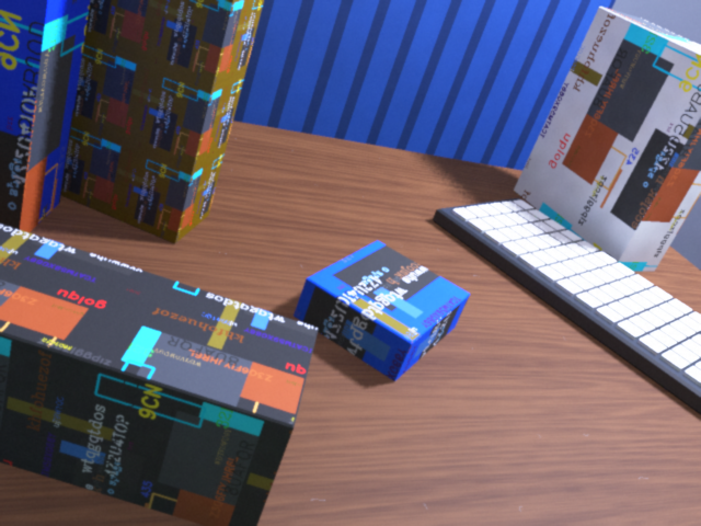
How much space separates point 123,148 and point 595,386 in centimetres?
34.8

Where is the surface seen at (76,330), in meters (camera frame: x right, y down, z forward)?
(-0.106, 0.026, 0.291)

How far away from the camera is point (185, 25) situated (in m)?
0.43

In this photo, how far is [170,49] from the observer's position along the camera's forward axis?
1.444 ft

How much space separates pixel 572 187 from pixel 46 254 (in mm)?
543

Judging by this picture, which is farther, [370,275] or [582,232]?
[582,232]

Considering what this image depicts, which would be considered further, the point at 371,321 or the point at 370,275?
the point at 370,275

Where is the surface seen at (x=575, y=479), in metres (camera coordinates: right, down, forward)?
(0.125, 0.120, 0.418)

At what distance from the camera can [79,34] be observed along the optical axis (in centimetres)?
43.0

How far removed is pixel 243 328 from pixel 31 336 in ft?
0.28

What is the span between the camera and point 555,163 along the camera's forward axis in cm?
75.4

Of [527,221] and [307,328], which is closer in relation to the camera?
[307,328]

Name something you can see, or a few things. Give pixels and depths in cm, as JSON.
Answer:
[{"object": "box", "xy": [622, 141], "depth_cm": 68.9}]

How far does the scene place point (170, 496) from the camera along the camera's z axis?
0.31 metres

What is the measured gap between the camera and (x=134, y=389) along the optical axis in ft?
0.93

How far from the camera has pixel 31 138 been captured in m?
0.41

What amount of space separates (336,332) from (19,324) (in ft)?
0.68

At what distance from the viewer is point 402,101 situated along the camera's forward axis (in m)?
0.91
